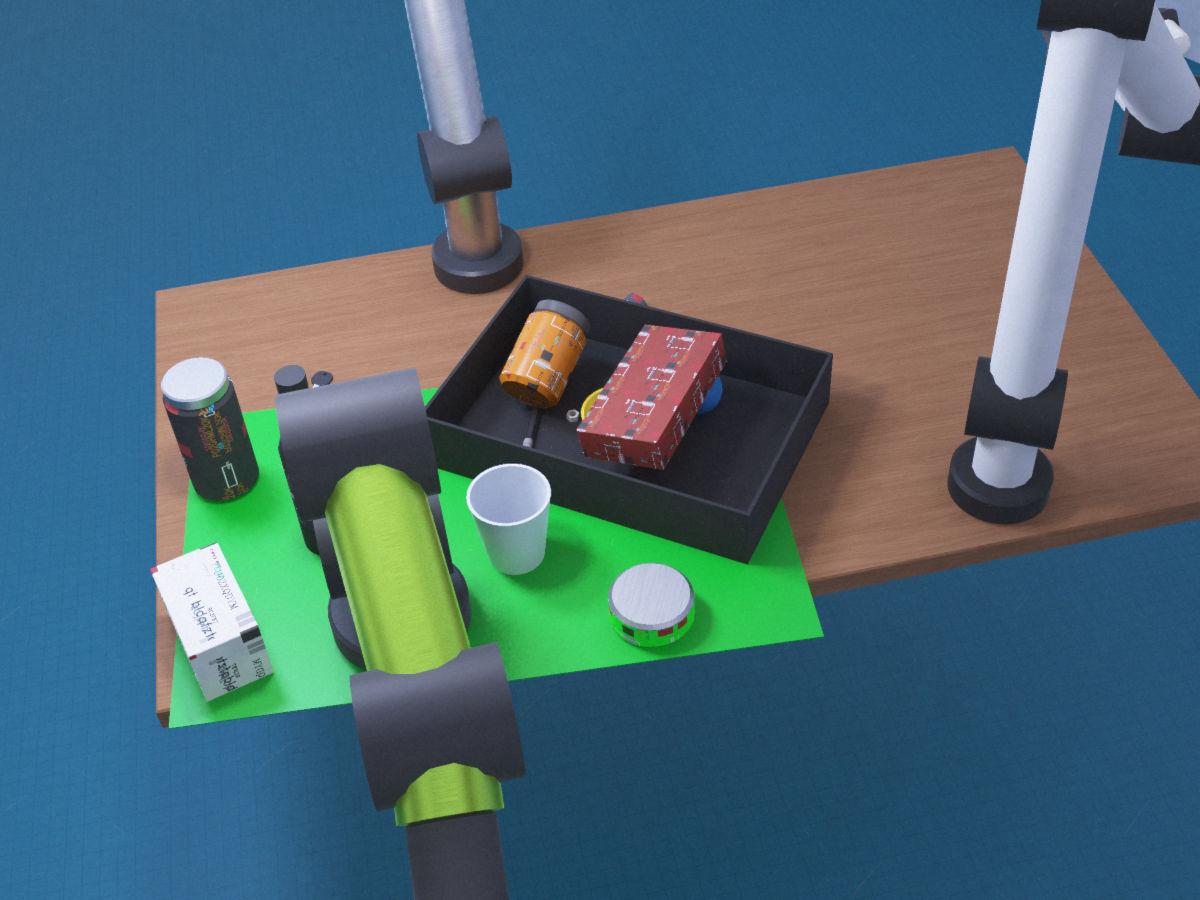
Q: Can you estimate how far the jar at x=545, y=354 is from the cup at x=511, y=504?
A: About 0.19 m
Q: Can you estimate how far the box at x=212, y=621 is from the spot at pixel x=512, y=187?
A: About 1.84 m
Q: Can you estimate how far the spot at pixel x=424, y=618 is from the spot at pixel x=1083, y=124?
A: About 0.70 m
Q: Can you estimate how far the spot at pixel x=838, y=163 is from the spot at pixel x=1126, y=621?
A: About 1.25 m
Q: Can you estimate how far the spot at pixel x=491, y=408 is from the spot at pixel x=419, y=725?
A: About 0.66 m
